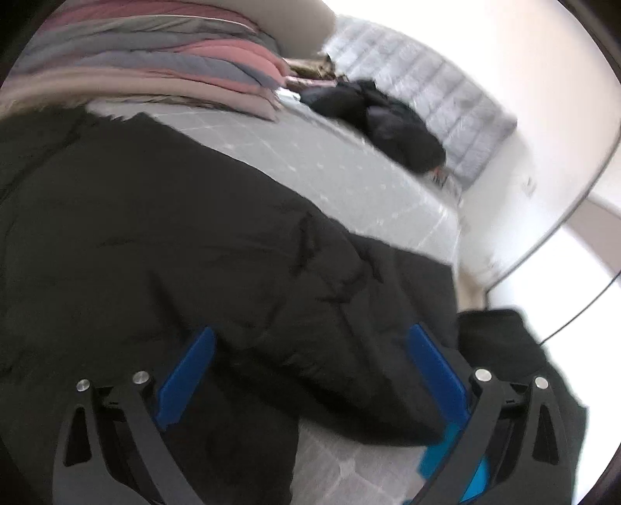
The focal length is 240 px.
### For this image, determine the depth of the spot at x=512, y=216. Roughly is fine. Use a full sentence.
The distance between the lens and the spot at x=512, y=216 is 42 inches.

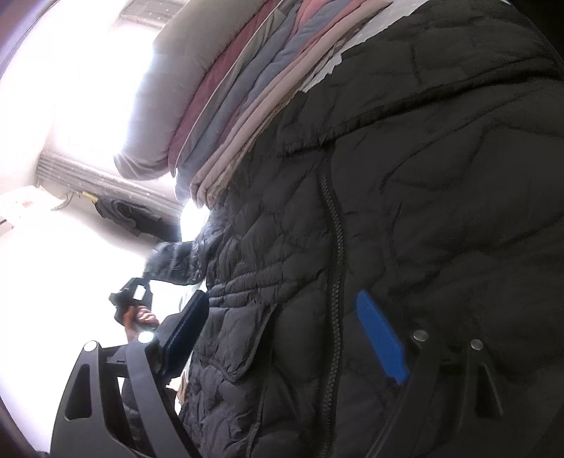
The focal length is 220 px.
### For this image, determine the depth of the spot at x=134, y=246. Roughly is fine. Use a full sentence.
The distance between the lens and the spot at x=134, y=246 is 63 inches.

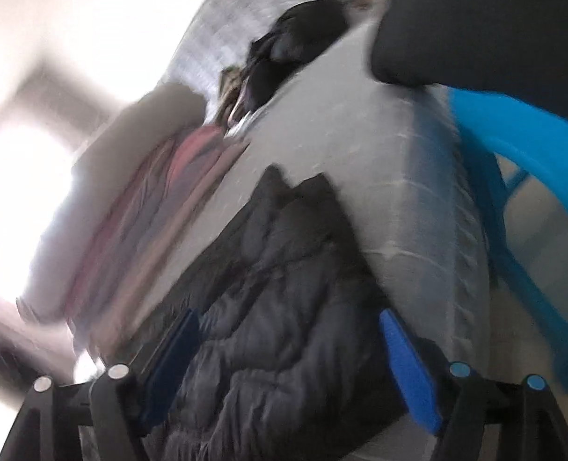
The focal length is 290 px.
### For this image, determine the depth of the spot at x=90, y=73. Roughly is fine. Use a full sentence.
The distance between the lens and the spot at x=90, y=73 is 71 inches.

